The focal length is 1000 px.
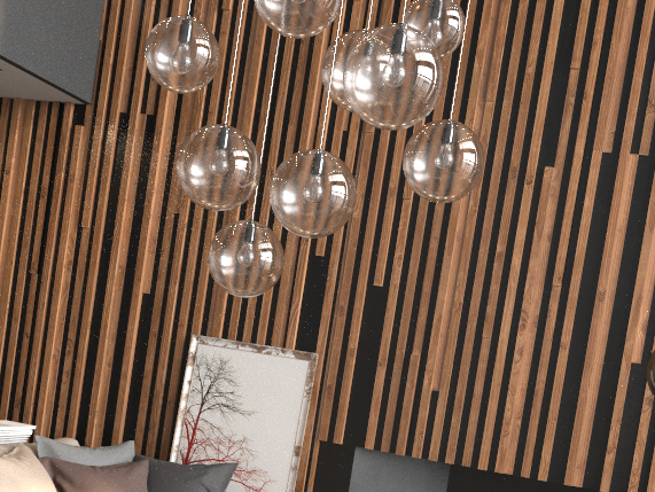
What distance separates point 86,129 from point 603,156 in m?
2.83

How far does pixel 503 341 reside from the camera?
4.97m

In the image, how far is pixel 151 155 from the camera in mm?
5656

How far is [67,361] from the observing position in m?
5.67

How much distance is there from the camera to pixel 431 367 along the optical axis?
199 inches

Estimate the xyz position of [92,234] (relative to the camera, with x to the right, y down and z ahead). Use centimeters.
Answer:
(-133, -6, 575)

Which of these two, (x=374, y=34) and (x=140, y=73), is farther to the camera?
(x=140, y=73)

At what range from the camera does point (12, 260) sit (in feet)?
19.2

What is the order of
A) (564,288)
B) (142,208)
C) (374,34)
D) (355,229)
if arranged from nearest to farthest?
(374,34), (564,288), (355,229), (142,208)

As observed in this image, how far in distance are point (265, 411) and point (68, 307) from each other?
4.45 feet

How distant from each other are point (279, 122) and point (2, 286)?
1894 mm

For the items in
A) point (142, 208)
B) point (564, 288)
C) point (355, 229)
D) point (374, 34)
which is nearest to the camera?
point (374, 34)

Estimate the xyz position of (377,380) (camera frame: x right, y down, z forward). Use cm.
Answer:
(26, 69, 513)

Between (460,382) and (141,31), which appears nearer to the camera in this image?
(460,382)

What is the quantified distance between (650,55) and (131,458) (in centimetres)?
322

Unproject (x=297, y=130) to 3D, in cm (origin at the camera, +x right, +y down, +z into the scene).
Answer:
(-16, -60, 547)

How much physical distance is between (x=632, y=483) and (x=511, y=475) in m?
0.78

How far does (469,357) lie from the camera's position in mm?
5017

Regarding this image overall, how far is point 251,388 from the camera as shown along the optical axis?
5.28 m

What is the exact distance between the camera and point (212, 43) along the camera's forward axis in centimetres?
261

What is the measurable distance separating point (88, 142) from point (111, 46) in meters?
0.54

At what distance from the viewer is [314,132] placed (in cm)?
543

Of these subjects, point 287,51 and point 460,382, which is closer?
point 460,382
